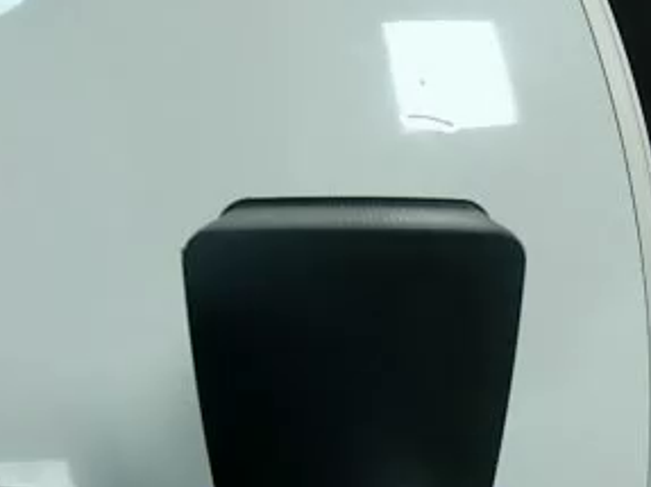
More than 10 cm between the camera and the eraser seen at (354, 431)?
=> No.
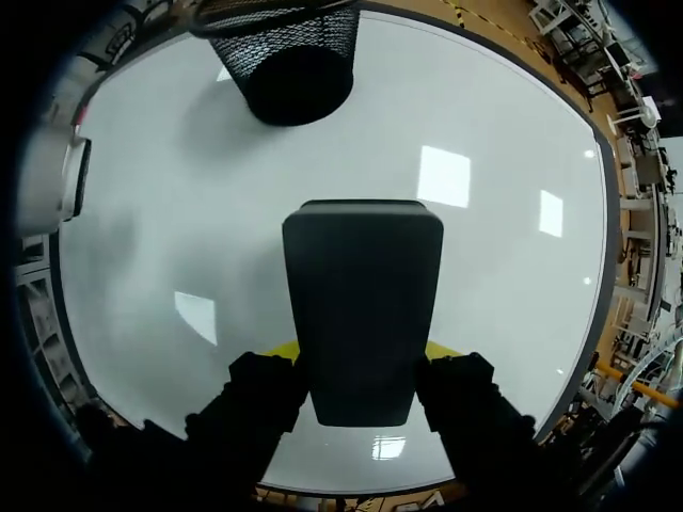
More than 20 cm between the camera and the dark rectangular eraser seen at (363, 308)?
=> No.
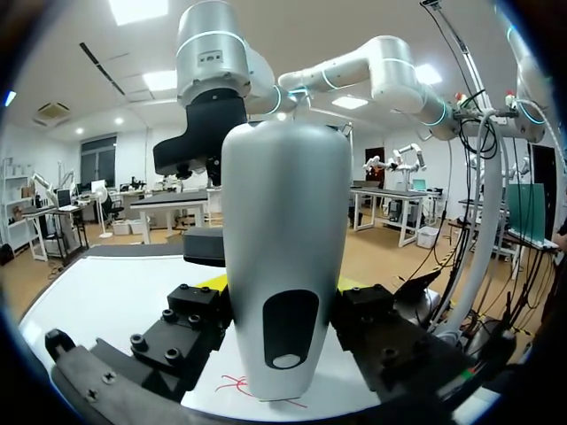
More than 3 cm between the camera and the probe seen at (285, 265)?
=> Yes.
